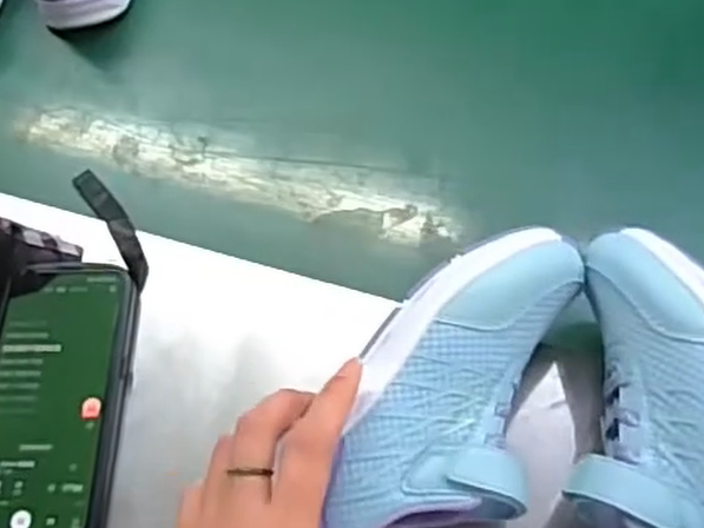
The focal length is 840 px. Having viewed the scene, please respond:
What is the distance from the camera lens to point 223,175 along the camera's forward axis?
0.56 metres

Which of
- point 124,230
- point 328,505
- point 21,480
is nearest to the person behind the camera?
point 328,505

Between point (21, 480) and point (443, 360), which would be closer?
point (443, 360)

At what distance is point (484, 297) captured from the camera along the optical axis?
0.40m

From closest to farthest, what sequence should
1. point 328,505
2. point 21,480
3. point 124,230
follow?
point 328,505, point 21,480, point 124,230

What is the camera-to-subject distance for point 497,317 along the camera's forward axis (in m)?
0.40

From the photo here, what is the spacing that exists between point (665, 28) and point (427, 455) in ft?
1.29

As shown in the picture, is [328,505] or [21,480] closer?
[328,505]

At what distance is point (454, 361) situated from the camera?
397mm

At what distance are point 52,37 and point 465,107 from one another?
32.5 centimetres

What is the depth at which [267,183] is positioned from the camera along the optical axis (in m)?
0.56

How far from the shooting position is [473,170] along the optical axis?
552 millimetres

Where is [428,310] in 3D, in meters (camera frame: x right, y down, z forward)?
(0.036, 0.021, 0.398)

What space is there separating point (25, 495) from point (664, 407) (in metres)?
0.32

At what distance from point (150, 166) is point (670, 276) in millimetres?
340

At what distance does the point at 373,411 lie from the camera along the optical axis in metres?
0.39

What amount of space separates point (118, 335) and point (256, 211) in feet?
0.40

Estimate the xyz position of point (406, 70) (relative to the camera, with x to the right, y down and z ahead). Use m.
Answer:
(0.040, -0.142, 0.599)

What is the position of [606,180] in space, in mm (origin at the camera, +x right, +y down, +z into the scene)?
(165, -55, 542)

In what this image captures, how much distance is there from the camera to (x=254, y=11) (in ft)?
2.08

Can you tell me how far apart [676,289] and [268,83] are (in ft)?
1.07

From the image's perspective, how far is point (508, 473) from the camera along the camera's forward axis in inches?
15.67

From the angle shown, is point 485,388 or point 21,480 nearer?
point 485,388
